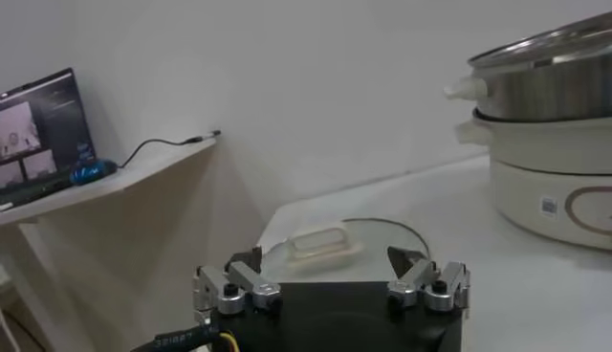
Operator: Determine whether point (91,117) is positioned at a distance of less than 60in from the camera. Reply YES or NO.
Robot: YES
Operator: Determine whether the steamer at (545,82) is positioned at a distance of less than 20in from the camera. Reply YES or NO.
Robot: YES
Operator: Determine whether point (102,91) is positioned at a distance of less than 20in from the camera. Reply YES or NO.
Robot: NO
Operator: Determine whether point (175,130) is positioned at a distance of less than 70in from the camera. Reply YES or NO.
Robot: YES
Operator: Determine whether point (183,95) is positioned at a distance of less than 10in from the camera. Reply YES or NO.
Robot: NO
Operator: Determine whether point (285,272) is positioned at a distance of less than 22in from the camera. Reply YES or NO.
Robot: YES
